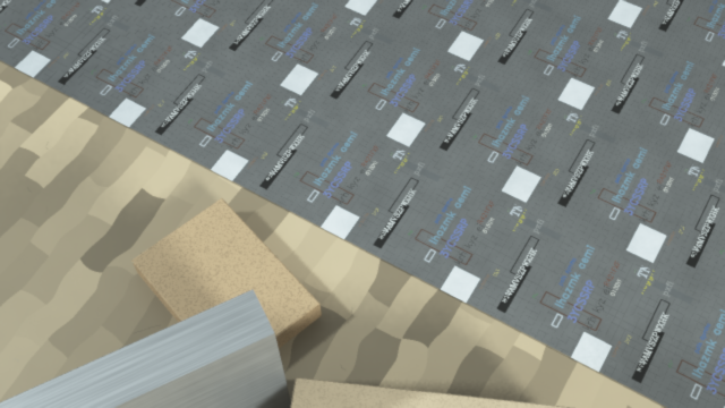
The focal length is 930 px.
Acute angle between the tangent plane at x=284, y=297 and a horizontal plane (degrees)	0
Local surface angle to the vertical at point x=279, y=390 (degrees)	0
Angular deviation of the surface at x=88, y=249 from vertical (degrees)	90
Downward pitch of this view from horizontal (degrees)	58
